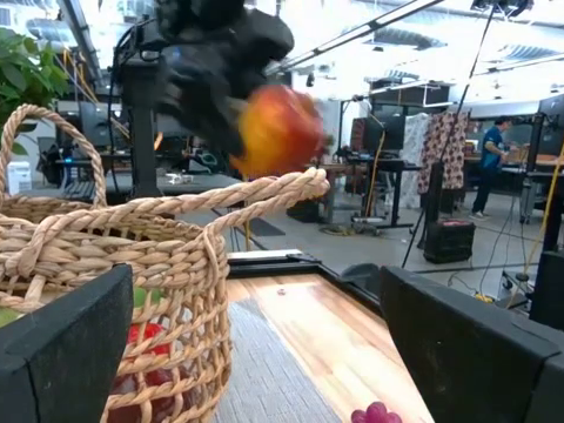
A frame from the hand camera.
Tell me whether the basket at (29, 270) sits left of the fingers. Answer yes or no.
Yes

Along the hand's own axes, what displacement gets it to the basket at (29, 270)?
11.0 cm left, then 3.8 cm down, then 7.1 cm forward

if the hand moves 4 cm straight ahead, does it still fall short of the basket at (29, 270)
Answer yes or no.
Yes

